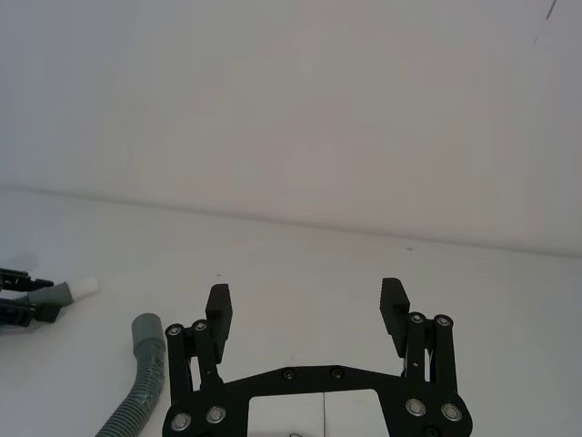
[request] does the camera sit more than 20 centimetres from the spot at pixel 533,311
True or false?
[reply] True.
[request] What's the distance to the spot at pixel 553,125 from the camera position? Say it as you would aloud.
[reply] Forty-nine centimetres.
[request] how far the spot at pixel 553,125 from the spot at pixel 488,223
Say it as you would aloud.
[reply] Seventeen centimetres.
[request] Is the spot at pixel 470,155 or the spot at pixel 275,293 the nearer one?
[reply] The spot at pixel 275,293.
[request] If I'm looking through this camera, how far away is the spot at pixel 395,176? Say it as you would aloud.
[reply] Fifty-seven centimetres.
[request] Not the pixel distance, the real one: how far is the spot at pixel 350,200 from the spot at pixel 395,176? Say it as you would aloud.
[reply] Eight centimetres.
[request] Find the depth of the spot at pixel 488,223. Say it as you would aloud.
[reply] Fifty-eight centimetres.
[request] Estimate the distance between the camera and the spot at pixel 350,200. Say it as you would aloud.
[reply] Sixty centimetres.
